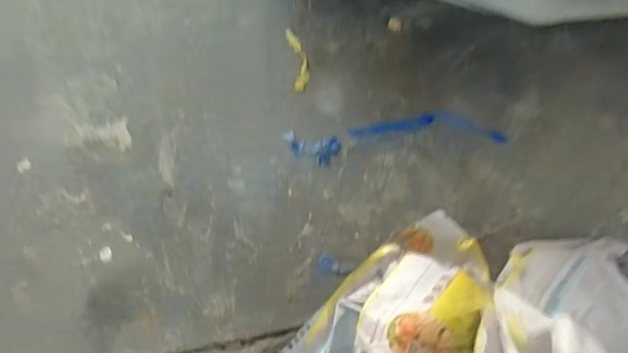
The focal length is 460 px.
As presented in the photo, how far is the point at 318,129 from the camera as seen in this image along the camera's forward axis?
1.104 metres

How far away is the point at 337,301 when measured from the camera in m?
0.914

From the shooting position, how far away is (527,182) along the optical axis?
1031mm

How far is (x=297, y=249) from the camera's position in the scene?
0.987 metres

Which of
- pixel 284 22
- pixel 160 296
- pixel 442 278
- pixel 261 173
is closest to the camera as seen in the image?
pixel 442 278

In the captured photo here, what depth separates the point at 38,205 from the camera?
100.6 centimetres

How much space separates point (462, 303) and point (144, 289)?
627 mm

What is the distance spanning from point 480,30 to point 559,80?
22.7cm

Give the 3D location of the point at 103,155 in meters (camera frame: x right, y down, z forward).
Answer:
(-0.475, -0.047, 1.042)

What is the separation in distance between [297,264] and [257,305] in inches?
4.57

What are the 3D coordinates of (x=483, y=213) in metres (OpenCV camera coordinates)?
(0.369, 0.081, 1.010)

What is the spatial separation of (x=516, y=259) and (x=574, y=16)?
0.467 metres

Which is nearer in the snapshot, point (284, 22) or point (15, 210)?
point (15, 210)

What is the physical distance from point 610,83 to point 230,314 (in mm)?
1026

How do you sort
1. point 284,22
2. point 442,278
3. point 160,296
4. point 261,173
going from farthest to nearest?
point 284,22, point 261,173, point 160,296, point 442,278

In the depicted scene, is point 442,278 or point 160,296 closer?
point 442,278

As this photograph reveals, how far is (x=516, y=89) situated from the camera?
1.117 metres

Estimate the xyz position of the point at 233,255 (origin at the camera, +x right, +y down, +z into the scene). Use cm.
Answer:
(-17.1, 16.8, 98.3)

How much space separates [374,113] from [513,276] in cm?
50.7

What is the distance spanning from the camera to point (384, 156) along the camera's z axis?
1.053 metres

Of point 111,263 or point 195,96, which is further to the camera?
point 195,96

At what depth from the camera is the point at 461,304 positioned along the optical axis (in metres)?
0.721

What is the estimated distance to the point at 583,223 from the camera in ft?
3.264
